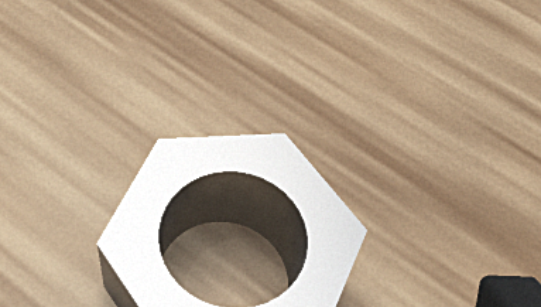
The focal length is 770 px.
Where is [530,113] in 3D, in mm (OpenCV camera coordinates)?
(54, -8, 172)

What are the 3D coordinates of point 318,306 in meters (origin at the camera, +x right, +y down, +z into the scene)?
(0.007, 0.024, 0.122)

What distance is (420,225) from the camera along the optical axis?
15.5 cm

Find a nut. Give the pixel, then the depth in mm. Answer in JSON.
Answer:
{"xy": [249, 198], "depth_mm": 140}

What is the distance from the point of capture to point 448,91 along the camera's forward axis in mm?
172

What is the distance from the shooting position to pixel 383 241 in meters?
0.152

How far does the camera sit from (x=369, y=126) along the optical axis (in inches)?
6.49

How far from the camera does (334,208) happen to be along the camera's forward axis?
0.131m

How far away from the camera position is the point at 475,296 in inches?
5.86

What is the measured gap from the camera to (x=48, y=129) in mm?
154

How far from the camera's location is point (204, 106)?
0.162 meters
